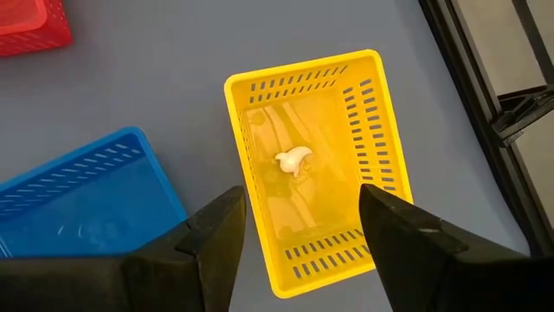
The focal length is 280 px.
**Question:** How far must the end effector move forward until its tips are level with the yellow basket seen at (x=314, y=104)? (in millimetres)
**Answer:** about 153 millimetres

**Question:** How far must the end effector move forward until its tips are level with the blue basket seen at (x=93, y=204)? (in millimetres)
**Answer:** about 95 millimetres

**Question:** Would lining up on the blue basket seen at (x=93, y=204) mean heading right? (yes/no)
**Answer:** no

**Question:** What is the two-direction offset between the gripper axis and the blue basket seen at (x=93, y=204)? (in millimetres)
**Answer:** left 154 millimetres, down 57 millimetres

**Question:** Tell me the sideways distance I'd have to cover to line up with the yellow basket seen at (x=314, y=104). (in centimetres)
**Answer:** right 2.4 centimetres

